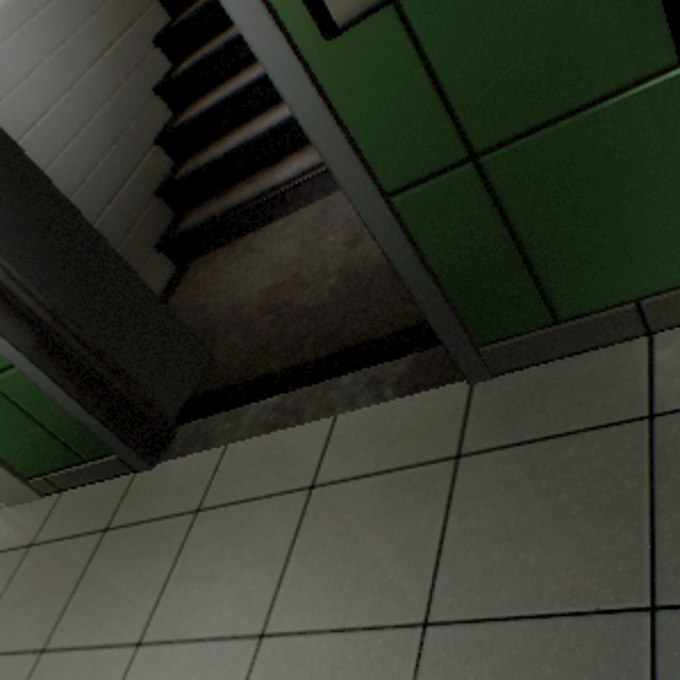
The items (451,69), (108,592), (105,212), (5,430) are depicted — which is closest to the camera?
(451,69)

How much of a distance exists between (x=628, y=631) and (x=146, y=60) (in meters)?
4.52

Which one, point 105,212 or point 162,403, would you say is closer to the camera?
point 162,403

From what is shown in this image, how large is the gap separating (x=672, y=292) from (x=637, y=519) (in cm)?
60

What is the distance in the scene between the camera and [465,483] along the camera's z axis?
1.83 meters

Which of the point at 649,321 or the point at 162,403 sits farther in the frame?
the point at 162,403

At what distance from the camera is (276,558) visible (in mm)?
2030

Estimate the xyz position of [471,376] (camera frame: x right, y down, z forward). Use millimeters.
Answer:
(382, 120, 2094)

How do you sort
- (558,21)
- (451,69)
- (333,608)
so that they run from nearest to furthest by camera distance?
1. (558,21)
2. (451,69)
3. (333,608)

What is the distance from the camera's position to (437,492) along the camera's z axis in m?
1.86

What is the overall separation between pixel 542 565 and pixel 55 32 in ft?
13.1

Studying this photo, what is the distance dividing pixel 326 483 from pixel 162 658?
0.70 metres

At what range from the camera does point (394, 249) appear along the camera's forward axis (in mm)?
1879

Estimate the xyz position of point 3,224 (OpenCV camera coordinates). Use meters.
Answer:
(-1.16, -0.37, 2.67)

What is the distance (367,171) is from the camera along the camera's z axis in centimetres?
176

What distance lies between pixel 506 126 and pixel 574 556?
92 cm

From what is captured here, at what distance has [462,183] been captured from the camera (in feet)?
5.73

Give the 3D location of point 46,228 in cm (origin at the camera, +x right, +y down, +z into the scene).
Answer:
(-106, -37, 279)

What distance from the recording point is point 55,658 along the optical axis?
2.28 m

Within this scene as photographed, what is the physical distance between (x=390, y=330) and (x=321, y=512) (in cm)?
78

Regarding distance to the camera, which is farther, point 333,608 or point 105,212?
point 105,212

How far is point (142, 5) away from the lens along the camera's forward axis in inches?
196

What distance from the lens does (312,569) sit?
1908mm
